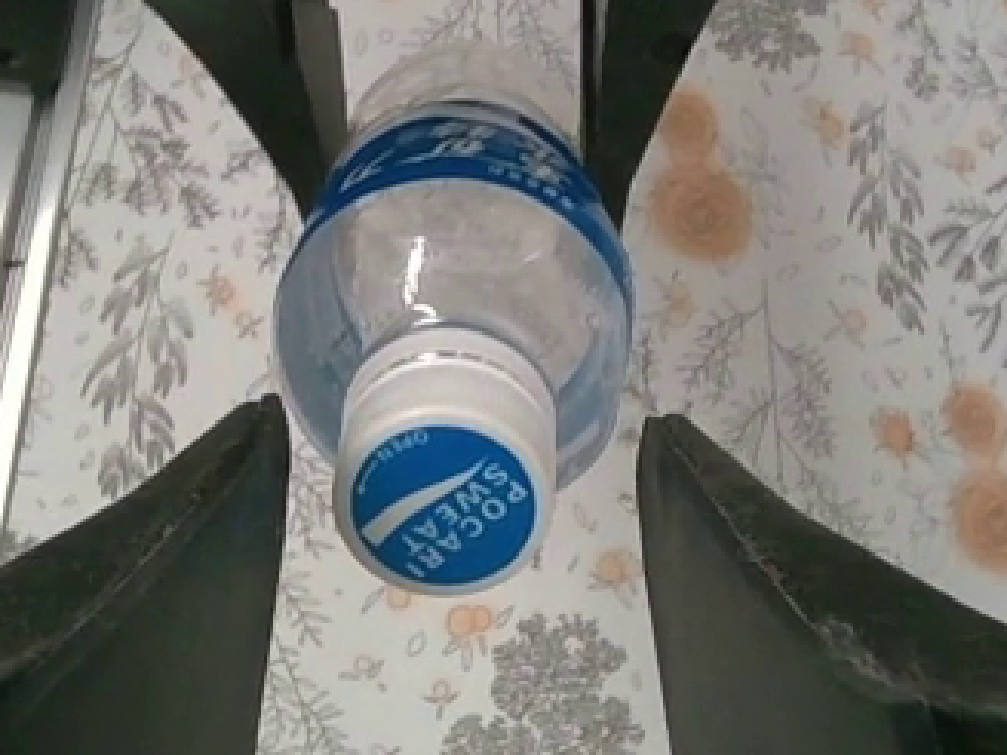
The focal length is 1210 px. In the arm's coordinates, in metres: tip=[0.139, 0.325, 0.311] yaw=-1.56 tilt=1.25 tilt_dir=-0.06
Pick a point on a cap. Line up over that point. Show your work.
Cap: pixel (443, 483)
Going straight down, the gripper lands at: (451, 451)
Error right in the image ~ 0.000 m
Error up in the image ~ -0.004 m
Image right, in the arm's axes = (cos(yaw), sin(yaw)) = (cos(-1.56), sin(-1.56)) = (0.011, -1.000)
Image up, in the arm's axes = (-sin(yaw), cos(yaw)) = (1.000, 0.011)
Move = error right * image right + error up * image up = 0.000 * (0.011, -1.000) + (-0.004) * (1.000, 0.011) = (-0.004, 0.000) m
Target = tip + move = (0.139, 0.325) + (-0.004, 0.000) = (0.135, 0.325) m
Length of the move = sqrt((-0.004)**2 + 0.000**2) = 0.004 m
Lined up already (within 0.02 m)? 0.004 < 0.02, so yes
